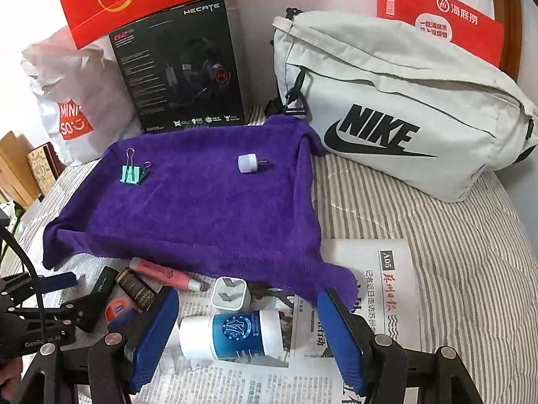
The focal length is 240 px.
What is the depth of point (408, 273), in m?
0.187
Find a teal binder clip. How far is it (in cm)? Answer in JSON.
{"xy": [132, 174], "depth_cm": 32.8}
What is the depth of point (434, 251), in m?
0.202
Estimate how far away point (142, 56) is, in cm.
30.2
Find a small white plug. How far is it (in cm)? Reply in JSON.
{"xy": [248, 163], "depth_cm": 29.3}
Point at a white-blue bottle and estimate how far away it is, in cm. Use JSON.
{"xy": [232, 336], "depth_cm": 15.7}
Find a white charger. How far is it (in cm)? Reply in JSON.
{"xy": [230, 295], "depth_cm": 18.4}
